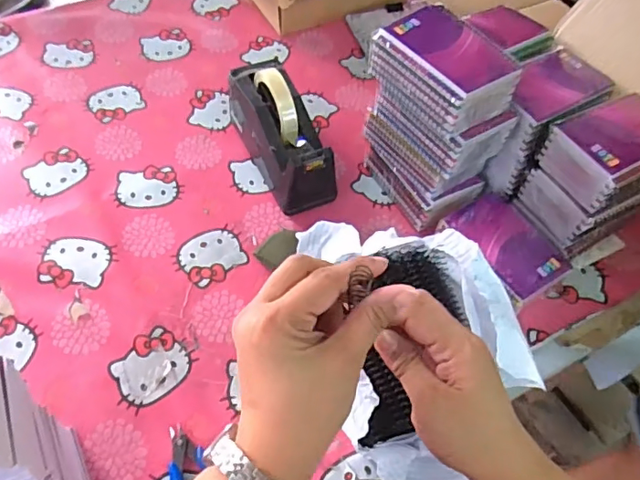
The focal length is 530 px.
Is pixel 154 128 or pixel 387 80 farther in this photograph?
pixel 154 128

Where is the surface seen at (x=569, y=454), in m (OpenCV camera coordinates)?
(0.541, 0.467, 1.180)

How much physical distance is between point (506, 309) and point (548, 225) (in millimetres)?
185

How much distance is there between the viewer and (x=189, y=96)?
812 millimetres

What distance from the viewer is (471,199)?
0.69m

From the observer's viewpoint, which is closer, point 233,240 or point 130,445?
point 130,445

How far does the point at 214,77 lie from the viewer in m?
0.84

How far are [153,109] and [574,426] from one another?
1.09m

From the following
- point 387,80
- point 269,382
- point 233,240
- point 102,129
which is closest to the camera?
point 269,382

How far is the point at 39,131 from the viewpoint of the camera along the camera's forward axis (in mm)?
746

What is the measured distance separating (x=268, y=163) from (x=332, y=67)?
28.0 cm

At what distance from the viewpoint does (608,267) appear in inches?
27.08

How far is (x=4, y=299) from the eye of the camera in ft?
1.97

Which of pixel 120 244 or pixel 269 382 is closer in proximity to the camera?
pixel 269 382

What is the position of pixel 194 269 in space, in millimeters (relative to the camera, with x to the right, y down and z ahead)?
(-154, 36, 642)

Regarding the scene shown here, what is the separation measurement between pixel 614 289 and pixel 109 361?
0.60 m

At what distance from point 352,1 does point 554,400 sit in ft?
3.14

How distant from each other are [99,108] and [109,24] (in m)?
0.20

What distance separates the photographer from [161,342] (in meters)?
0.58

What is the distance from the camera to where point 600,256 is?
693mm

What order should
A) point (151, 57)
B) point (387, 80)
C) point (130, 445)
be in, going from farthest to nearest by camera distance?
point (151, 57), point (387, 80), point (130, 445)

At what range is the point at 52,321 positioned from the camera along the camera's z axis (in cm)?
58.8

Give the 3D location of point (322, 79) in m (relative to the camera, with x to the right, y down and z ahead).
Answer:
(0.004, -0.260, 0.863)
